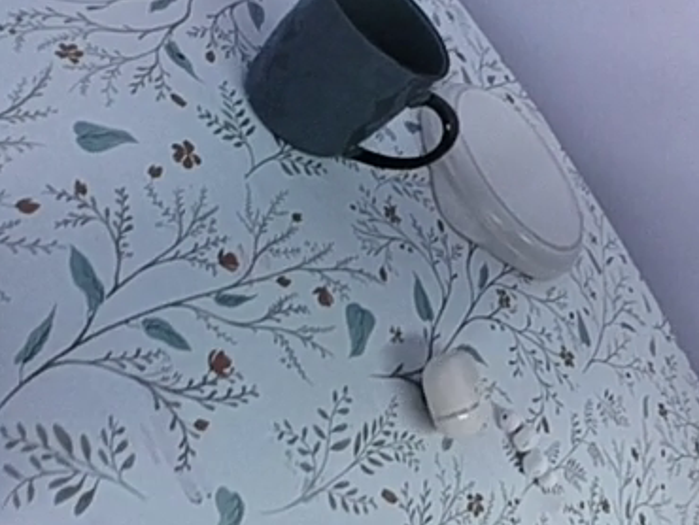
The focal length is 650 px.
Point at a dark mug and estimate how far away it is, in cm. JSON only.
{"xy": [354, 57], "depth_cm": 31.1}
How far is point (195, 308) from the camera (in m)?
0.272
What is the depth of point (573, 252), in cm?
51.0
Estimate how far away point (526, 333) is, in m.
0.447
